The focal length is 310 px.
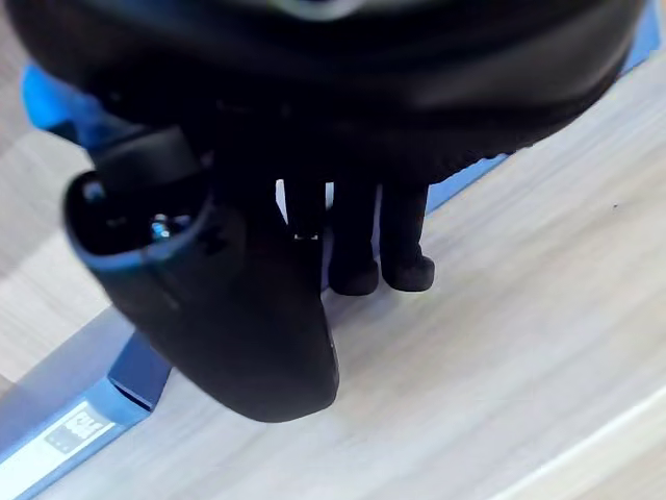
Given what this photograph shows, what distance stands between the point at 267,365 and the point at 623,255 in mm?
100

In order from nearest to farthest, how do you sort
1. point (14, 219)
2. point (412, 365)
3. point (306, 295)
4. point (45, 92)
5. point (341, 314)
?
point (45, 92) < point (306, 295) < point (412, 365) < point (341, 314) < point (14, 219)

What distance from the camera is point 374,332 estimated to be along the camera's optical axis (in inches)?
4.71

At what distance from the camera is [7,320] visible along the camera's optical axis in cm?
35.1

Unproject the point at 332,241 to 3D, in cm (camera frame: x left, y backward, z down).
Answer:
(0.3, -12.9, -0.4)

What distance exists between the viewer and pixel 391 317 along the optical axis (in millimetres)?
121

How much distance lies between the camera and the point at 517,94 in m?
0.053

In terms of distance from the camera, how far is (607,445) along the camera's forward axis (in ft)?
0.211

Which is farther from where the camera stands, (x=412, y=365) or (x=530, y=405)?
(x=412, y=365)

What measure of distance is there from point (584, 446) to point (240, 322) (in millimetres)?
78

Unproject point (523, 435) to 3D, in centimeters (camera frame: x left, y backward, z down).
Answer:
(-4.3, -7.3, 4.3)

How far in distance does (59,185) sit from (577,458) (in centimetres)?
42.3

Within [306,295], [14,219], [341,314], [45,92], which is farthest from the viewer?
[14,219]

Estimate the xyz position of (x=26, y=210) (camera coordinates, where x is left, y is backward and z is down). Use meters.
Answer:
(0.318, -0.315, -0.041)

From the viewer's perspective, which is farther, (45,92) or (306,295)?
(306,295)

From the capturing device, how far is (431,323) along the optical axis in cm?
10.9

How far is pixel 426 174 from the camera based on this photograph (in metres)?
0.079

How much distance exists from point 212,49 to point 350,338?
4.18 inches

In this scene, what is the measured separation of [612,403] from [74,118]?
11.3cm

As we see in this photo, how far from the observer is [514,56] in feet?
0.151

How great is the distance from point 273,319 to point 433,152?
1.93 inches

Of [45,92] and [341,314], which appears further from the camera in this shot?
[341,314]

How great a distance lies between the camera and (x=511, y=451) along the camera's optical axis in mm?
71
